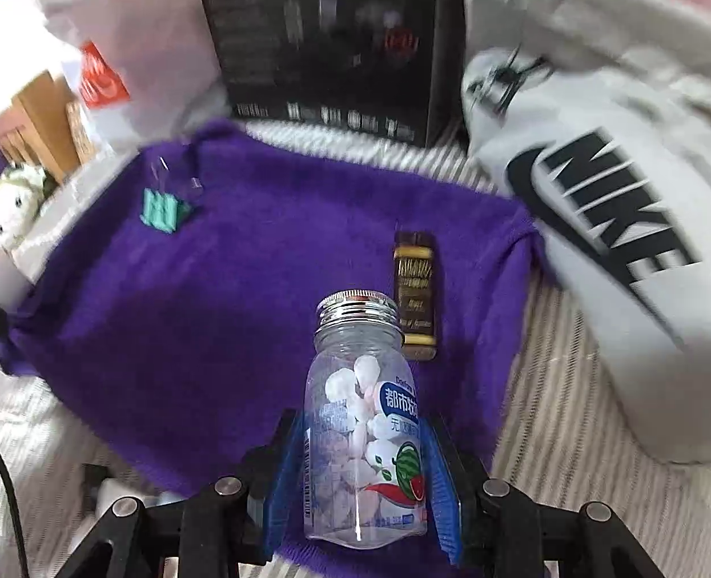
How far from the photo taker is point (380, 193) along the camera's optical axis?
8.56 inches

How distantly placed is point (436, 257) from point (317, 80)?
19.0cm

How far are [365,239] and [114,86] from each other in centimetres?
28.9

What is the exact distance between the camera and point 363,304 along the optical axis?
124mm

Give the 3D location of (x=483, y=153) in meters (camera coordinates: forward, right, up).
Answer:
(0.220, 0.088, 0.096)

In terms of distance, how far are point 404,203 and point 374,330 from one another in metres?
0.12

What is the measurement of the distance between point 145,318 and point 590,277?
264 mm

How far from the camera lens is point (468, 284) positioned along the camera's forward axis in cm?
18.9

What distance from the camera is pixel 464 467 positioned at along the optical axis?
0.261ft

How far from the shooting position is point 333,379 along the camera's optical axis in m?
0.11

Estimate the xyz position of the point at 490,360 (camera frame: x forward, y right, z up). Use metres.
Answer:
(0.145, 0.060, -0.031)

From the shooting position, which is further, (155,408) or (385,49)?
(385,49)

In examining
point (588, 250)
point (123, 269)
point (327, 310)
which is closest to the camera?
point (327, 310)

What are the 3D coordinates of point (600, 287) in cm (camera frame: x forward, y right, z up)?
(14.7, 12.3, 0.5)

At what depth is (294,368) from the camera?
177mm

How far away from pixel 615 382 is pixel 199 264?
0.886ft

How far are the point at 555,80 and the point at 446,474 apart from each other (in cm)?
21.5

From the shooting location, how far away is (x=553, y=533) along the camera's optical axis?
5.7 centimetres

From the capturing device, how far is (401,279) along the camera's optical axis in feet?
0.63

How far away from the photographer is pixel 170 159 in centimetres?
25.7

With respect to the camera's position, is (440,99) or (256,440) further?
(440,99)

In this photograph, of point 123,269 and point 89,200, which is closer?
point 123,269

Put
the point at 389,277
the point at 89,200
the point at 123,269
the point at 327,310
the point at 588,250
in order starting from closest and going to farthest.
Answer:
the point at 327,310
the point at 588,250
the point at 389,277
the point at 123,269
the point at 89,200
